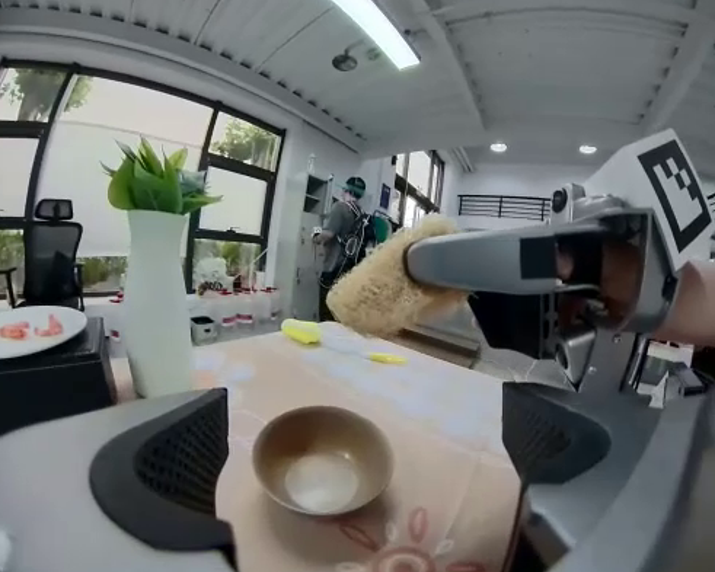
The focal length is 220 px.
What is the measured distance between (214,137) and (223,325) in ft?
6.956

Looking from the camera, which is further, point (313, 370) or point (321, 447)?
point (313, 370)

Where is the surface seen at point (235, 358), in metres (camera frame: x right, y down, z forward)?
(-0.217, 0.129, 0.352)

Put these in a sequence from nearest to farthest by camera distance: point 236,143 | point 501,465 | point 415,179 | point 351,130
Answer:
1. point 501,465
2. point 236,143
3. point 351,130
4. point 415,179

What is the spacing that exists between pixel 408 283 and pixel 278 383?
0.926 ft

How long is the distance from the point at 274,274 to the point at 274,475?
2664mm

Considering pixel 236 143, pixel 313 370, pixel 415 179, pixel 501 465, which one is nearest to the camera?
pixel 501 465

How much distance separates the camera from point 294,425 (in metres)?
0.189

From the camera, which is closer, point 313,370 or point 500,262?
point 500,262

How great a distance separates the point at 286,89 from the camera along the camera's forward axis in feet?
6.709

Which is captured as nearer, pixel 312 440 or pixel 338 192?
pixel 312 440

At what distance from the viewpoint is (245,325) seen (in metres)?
2.250

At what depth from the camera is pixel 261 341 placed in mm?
441

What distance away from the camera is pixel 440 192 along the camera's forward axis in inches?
282.18

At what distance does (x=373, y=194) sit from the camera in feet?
12.650

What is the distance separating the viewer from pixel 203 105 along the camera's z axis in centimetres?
175.0

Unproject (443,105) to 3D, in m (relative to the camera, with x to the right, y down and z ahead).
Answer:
(0.999, -2.149, 2.029)

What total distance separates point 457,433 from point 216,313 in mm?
2397

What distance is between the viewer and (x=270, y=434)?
169mm

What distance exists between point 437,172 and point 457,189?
160.3cm

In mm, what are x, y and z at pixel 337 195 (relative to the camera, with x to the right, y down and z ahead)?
(-253, -1095, 2529)

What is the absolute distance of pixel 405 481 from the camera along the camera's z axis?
16.7 cm

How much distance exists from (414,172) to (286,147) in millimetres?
4093
